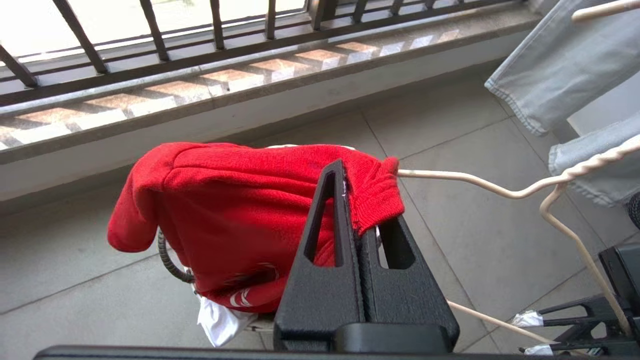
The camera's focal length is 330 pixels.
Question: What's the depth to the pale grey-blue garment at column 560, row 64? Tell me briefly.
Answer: Roughly 69.3 centimetres.

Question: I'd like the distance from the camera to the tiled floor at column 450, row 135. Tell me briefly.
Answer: Close to 125.6 centimetres.

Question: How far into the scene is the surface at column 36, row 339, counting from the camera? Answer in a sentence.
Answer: I'd estimate 73.1 centimetres.

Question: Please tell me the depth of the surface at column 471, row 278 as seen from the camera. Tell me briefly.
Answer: 103.8 centimetres or so.

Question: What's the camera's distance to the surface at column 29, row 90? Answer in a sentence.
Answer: I'd say 66.7 centimetres.

